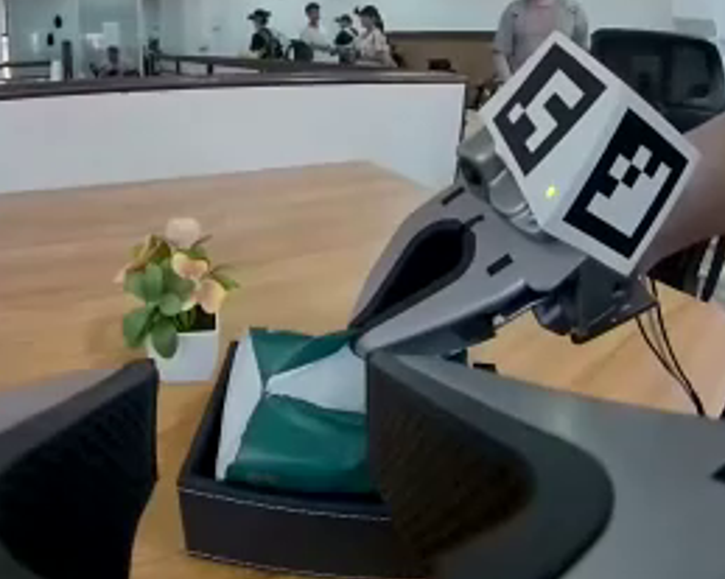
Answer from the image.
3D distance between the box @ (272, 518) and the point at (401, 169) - 125.0 centimeters
